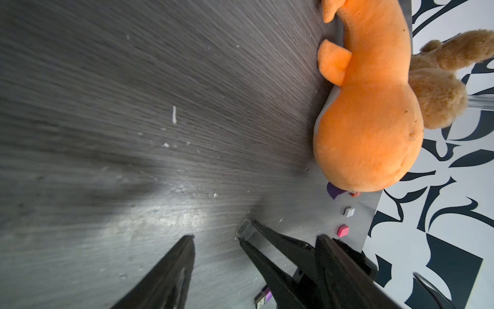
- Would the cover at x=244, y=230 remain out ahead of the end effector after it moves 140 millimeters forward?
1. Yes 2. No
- 2.
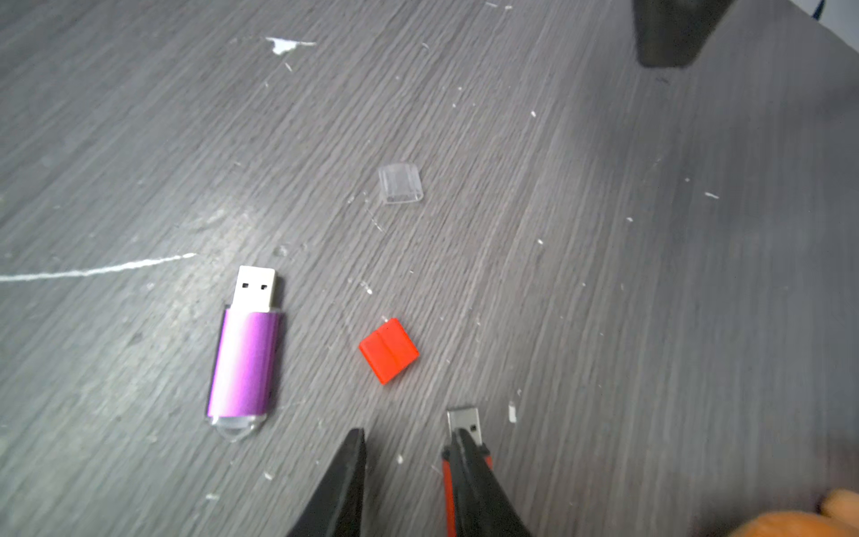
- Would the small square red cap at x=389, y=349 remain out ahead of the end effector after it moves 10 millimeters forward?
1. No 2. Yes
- 2.
